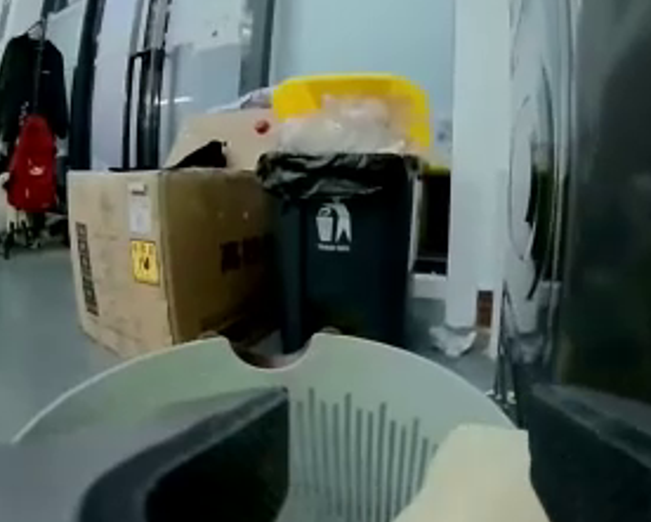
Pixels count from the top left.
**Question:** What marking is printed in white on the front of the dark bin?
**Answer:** A figure dropping litter into a bin

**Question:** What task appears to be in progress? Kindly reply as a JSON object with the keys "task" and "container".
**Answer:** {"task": "handling a pale item at a basket", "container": "pale slotted basket"}

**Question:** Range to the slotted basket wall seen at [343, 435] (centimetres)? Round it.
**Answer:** 38 cm.

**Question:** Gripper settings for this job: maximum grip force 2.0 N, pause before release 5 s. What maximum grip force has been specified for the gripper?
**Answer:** The specified maximum grip force is 2.0 N.

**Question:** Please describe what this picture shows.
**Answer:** The picture shows a wrist or gripper camera's view over a pale slotted basket, with a large cardboard box, a lined dark bin and a yellow container behind it in an indoor space.

